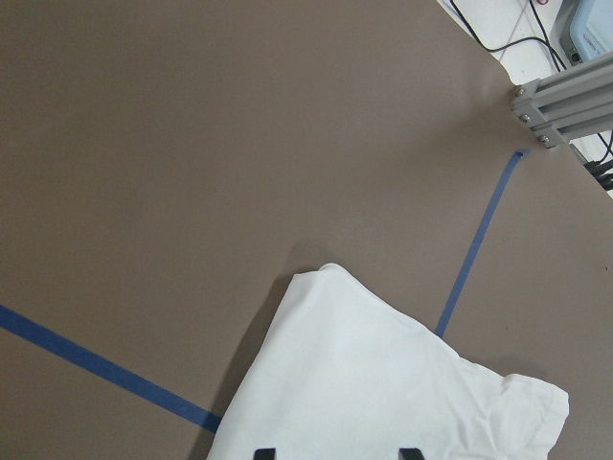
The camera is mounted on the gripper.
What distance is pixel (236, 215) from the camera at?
0.307 metres.
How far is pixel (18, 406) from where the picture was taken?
0.241 metres.
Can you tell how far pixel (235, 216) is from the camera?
0.306 metres.
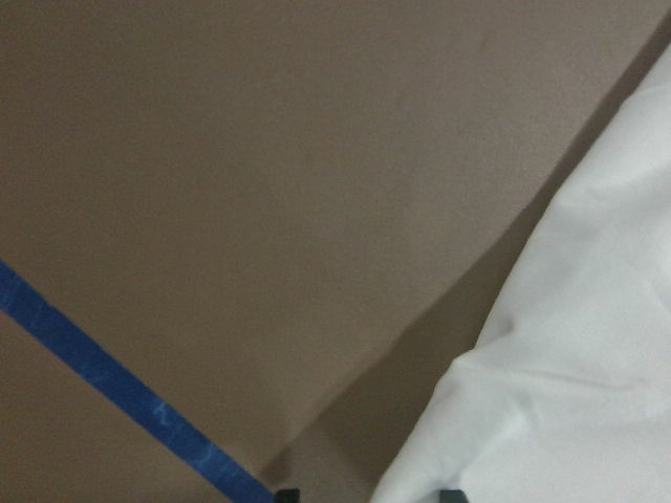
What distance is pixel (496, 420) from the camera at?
0.163 metres.
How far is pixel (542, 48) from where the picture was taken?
0.184 metres.
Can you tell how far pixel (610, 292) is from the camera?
0.180 metres.
